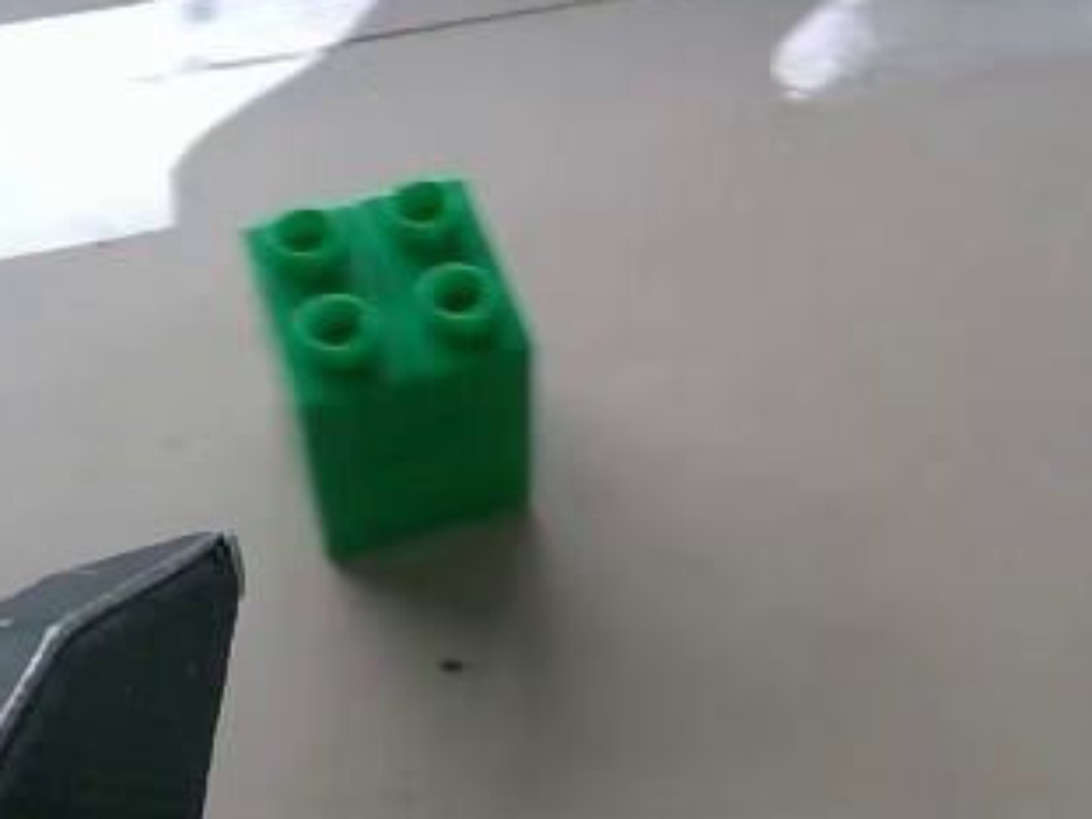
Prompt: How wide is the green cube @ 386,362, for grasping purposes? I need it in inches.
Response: roughly 1.0 in

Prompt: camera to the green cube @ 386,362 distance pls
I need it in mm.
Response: roughly 154 mm

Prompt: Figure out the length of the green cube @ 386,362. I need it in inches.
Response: roughly 1.6 in

